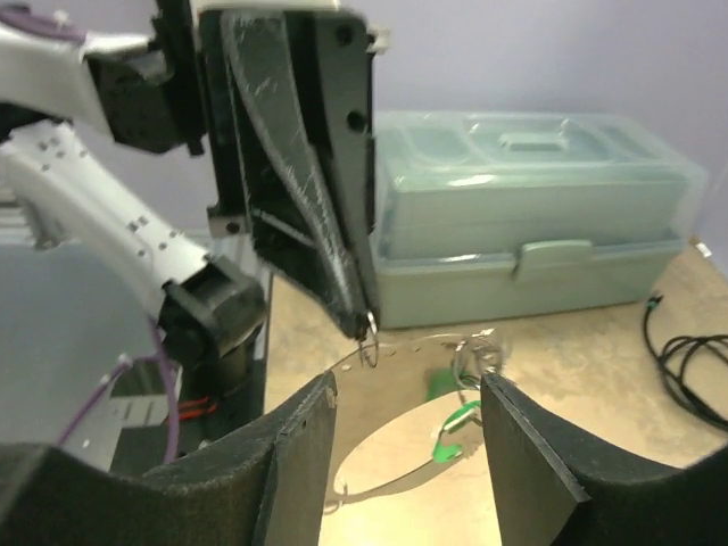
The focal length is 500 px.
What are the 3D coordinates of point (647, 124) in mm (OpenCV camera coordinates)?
(434, -228, 714)

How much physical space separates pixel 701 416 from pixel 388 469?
0.367 meters

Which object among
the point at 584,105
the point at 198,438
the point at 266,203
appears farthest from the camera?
the point at 584,105

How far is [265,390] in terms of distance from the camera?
54.5 centimetres

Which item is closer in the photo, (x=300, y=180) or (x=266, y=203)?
(x=300, y=180)

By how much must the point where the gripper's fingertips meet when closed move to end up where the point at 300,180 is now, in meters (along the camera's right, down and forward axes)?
(-0.036, -0.062, 0.035)

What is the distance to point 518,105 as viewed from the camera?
2.229 feet

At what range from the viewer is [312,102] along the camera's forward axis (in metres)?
0.193

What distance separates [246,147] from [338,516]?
1.172ft

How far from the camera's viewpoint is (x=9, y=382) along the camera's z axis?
0.534 metres

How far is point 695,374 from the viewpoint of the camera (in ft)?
1.887

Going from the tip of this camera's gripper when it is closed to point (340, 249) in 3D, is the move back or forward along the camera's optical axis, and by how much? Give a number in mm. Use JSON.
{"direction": "forward", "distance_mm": 31}

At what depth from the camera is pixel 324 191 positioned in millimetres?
184

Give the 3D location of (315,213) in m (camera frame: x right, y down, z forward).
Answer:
(-0.017, -0.021, 0.180)

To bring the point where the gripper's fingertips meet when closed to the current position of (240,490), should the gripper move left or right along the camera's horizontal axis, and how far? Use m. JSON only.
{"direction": "left", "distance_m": 0.029}

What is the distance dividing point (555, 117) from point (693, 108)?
250 millimetres

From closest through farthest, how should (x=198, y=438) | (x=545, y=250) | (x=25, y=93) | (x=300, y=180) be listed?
(x=300, y=180) → (x=25, y=93) → (x=198, y=438) → (x=545, y=250)

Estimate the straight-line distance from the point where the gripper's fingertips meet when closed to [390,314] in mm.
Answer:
448

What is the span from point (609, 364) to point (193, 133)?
533mm

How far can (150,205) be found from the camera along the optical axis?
0.762 m

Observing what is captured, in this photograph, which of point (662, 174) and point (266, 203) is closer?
point (266, 203)

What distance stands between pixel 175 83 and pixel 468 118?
420mm

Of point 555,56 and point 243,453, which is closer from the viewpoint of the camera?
point 243,453

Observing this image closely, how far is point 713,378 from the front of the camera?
1.875 feet

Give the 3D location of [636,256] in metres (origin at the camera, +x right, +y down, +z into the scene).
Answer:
(0.343, -0.021, 0.589)

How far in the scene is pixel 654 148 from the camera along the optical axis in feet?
1.940

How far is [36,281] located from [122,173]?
18.2cm
